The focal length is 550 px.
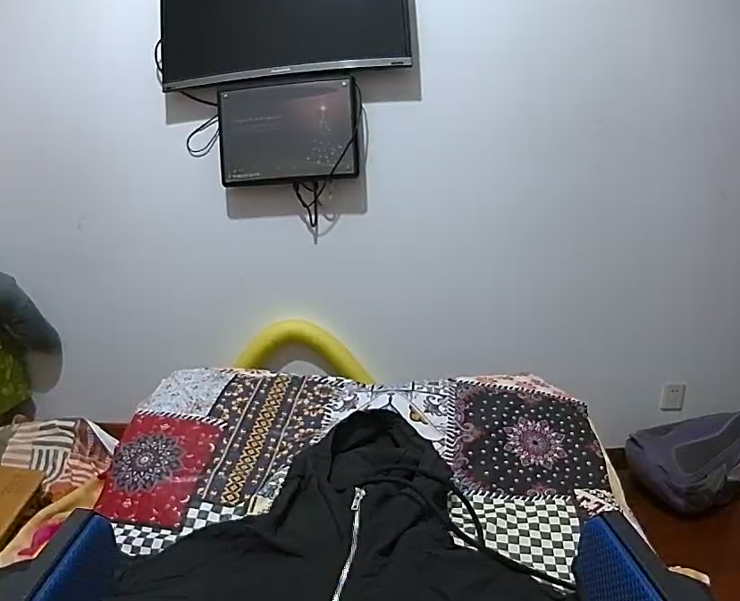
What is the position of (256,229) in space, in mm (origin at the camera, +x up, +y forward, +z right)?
(210, 1588, -331)

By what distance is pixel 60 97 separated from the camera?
1.522 metres

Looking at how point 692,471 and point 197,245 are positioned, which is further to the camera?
point 197,245

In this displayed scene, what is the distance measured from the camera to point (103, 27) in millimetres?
1470

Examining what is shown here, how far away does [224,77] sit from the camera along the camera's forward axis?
56.34 inches

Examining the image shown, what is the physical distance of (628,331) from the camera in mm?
1586

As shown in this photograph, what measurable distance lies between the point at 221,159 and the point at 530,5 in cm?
100.1

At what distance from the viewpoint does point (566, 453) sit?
2.585 ft

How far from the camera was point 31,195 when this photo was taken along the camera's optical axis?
62.63 inches

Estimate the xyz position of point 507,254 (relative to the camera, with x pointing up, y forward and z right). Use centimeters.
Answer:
(13.6, 156.2, 39.6)

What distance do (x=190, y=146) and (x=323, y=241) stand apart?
1.628ft

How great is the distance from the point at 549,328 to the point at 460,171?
53.0cm

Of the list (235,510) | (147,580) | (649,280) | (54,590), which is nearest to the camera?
(54,590)

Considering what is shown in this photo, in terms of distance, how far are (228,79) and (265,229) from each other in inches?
17.84

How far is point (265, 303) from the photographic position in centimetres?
163.4

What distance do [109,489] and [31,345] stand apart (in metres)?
1.230

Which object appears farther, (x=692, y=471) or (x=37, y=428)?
(x=692, y=471)

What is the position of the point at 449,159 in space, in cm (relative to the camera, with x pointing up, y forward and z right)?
(40.0, 151.3, 22.3)

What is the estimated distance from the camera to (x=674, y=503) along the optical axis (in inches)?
51.67

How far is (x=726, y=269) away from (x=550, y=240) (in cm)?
63.0

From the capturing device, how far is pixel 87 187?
158.1 cm

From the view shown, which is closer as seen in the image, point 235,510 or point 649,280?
point 235,510

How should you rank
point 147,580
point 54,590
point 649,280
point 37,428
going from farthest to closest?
point 649,280 → point 37,428 → point 147,580 → point 54,590
